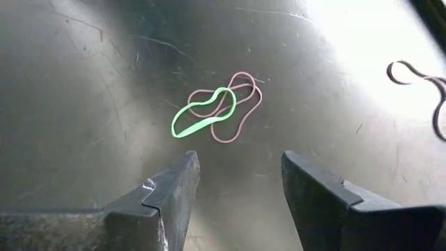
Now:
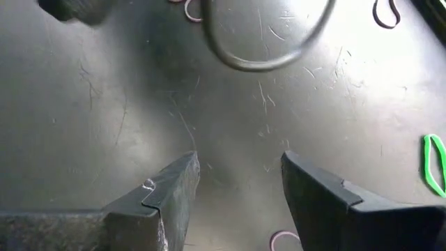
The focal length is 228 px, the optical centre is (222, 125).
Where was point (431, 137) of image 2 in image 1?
out of view
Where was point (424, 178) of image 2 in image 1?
out of view
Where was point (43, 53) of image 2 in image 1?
[55, 190]
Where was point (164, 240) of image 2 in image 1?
on the gripper
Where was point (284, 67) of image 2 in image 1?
hidden
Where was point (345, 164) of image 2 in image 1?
out of view
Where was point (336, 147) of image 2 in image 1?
out of view
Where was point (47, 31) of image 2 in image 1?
[61, 163]
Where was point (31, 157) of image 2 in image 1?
out of view
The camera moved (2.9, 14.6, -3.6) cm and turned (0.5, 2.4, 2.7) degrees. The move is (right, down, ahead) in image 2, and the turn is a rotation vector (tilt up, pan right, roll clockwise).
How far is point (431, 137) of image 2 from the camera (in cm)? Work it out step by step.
Match in image 1: out of view, so can't triangulate
Depth ≈ 29.0 cm
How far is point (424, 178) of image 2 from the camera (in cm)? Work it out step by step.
Match in image 1: out of view, so can't triangulate
Depth ≈ 28.1 cm
